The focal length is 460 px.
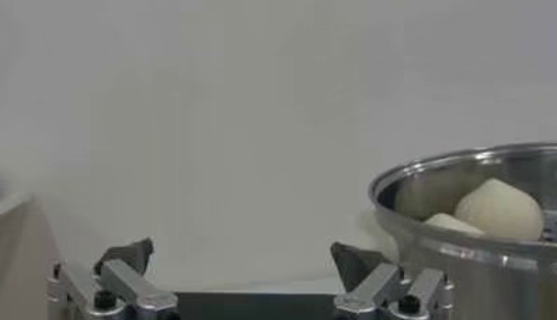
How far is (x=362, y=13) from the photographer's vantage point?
0.684 meters

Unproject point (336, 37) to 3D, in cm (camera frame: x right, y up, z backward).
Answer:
(8.3, 18.2, -68.8)

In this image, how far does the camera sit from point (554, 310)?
0.283 m

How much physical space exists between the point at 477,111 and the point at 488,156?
0.769 ft

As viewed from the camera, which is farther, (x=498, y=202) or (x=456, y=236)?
(x=498, y=202)

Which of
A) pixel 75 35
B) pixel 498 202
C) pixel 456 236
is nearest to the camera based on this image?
pixel 456 236

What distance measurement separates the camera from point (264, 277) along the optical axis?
748 mm

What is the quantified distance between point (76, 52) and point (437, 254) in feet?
1.945

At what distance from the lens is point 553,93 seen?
2.340 ft

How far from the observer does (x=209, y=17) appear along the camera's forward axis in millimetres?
675

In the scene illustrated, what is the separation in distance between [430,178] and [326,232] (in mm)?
276

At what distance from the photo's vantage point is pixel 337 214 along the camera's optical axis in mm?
734

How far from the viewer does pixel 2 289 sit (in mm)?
744

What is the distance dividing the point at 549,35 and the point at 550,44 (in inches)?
0.48

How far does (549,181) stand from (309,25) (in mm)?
366

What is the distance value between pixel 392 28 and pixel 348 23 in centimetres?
6.4

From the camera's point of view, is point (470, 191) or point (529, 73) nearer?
point (470, 191)

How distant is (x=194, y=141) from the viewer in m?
0.707

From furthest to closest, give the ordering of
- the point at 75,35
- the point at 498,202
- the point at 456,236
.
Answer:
the point at 75,35
the point at 498,202
the point at 456,236

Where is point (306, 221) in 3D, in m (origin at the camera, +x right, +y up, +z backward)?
(0.041, -0.094, -0.734)

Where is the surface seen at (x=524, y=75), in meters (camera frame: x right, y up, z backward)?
(0.355, 0.125, -0.708)

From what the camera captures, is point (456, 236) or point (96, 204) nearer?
point (456, 236)

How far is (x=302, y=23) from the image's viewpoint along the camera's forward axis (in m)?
0.683
